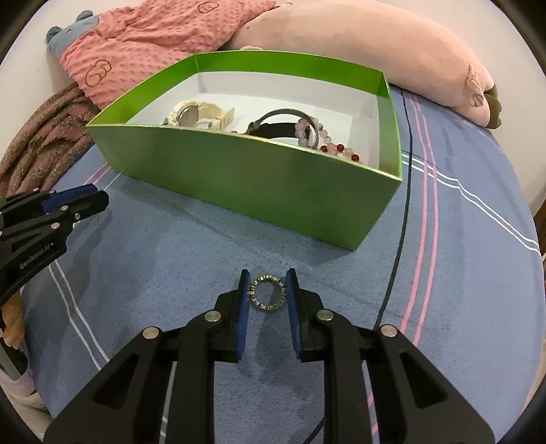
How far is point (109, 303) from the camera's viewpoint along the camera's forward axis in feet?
0.395

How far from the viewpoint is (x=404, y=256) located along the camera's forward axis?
0.135 metres

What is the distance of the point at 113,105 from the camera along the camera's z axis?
15.9 cm

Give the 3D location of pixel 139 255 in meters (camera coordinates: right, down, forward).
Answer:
(-0.104, 0.026, 0.143)

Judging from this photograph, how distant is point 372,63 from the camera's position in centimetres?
28.6

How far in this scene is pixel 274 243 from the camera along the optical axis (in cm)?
14.6

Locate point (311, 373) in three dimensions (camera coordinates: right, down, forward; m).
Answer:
(0.025, 0.088, 0.099)

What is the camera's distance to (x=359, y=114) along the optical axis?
0.759 ft

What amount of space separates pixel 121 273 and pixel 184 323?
0.070m

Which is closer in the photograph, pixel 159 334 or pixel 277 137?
pixel 159 334

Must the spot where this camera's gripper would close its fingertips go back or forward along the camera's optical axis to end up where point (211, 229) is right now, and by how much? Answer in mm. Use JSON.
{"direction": "forward", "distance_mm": 24}

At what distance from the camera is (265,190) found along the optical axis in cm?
12.4

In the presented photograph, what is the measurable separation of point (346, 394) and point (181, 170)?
15.7cm

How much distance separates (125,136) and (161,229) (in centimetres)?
8.5

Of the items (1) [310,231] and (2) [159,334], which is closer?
(2) [159,334]

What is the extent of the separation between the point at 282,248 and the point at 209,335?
8.7 cm

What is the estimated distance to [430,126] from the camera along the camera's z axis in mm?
241

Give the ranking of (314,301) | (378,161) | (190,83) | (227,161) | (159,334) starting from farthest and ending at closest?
(190,83), (378,161), (227,161), (314,301), (159,334)

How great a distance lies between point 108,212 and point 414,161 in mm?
337

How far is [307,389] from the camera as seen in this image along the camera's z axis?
0.306 ft

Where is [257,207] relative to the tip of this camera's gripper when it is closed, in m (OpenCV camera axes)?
(-0.009, -0.047, 0.013)

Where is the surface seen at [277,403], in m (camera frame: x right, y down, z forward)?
(0.005, 0.106, 0.089)

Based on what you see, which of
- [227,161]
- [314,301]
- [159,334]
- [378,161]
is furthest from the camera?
[378,161]

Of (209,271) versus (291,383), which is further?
(209,271)

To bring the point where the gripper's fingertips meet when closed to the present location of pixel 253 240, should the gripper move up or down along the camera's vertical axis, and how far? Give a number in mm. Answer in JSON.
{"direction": "up", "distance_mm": 25}

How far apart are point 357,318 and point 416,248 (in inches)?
3.07

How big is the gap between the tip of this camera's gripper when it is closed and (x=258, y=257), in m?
0.020
